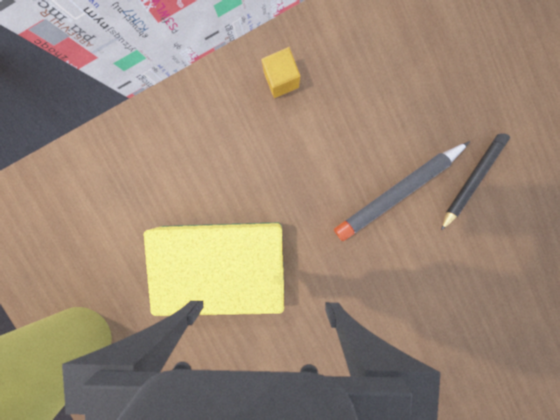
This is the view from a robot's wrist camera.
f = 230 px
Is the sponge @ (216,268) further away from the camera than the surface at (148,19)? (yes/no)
No.

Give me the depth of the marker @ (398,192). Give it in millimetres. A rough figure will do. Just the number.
194

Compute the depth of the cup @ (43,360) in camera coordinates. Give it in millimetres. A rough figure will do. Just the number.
164

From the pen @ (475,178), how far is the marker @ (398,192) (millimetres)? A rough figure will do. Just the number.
68

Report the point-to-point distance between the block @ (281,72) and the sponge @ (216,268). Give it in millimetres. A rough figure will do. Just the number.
164

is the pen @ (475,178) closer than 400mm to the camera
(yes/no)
Yes.

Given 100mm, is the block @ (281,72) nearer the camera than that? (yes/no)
No.

